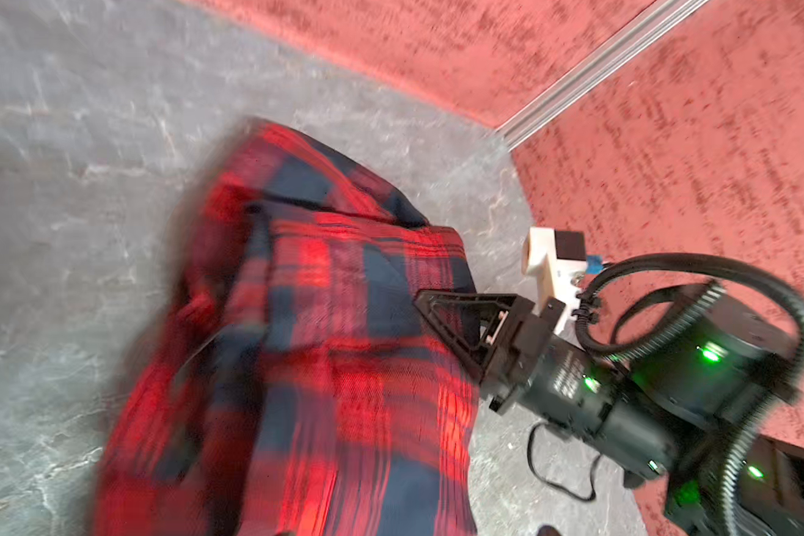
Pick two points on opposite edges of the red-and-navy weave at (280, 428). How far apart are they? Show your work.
True size ≈ 21.5 cm
Opposite edges: (143, 373), (468, 505)
Apparent size = sqrt((468 - 143)^2 + (505 - 373)^2) = 351 px
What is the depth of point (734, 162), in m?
0.57
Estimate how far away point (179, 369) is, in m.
0.24
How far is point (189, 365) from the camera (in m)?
0.24
